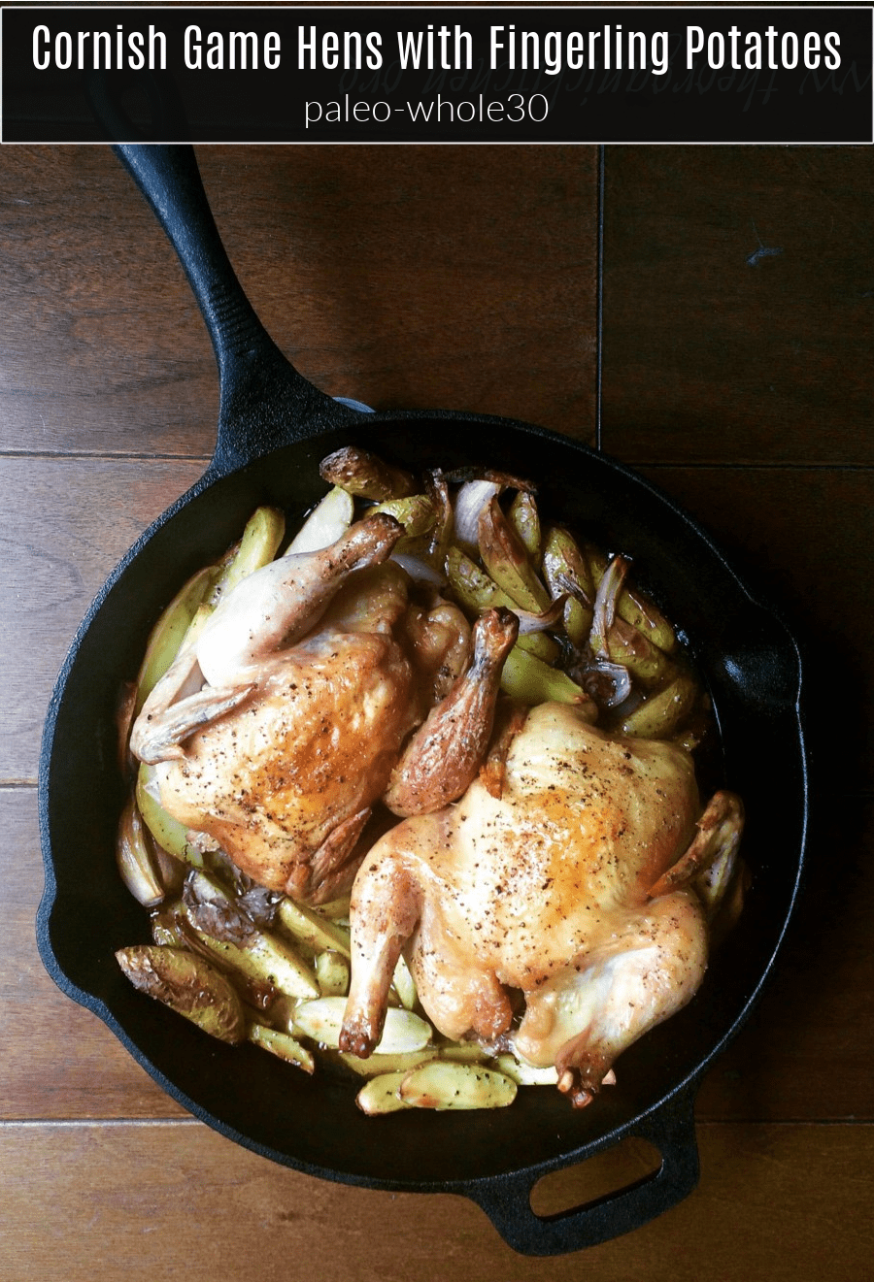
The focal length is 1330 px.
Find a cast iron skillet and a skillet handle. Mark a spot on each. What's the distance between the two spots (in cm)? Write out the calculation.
Cast iron skillet: pixel (91, 785), depth ≈ 53.4 cm
Skillet handle: pixel (223, 311), depth ≈ 49.5 cm
Offset across the image ≈ 19.0 cm
Depth offset = 53.4 − 49.5 = 3.9 cm
Total distance = √(offset across the image² + depth offset²) = √(19.0² + 3.9²) = 19.4 cm
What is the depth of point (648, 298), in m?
0.60
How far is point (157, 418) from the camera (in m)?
0.58
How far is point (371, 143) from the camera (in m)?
0.59
